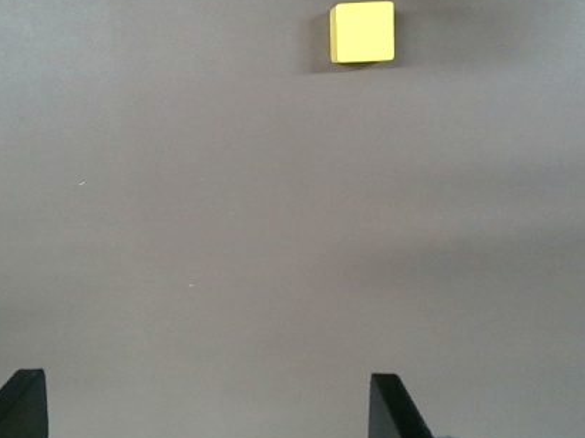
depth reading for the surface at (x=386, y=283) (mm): 584
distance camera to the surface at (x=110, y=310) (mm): 578
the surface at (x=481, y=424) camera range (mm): 630
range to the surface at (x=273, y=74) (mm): 523
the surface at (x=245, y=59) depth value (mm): 518
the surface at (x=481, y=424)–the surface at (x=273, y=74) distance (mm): 439
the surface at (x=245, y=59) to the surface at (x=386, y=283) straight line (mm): 269
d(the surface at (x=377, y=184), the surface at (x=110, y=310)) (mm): 309
